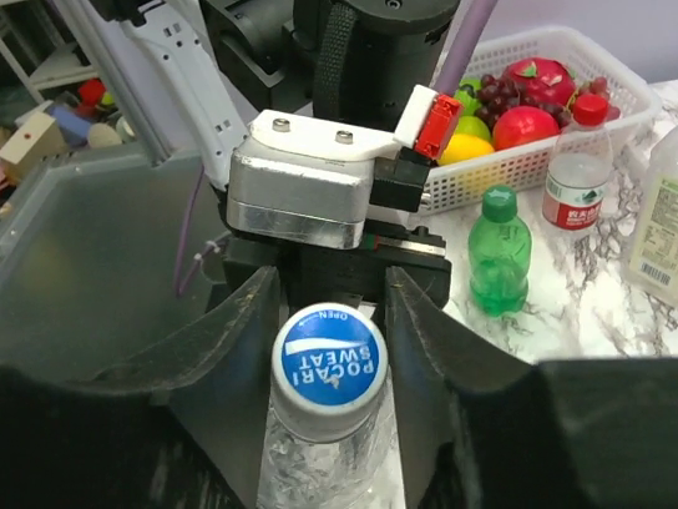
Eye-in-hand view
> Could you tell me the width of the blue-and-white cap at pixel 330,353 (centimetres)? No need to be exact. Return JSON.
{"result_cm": 3}
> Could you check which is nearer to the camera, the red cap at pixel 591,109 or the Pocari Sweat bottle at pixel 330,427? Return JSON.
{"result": "Pocari Sweat bottle"}
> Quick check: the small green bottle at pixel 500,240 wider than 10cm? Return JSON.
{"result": false}
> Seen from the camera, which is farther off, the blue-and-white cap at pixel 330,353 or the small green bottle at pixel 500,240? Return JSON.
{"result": "small green bottle"}
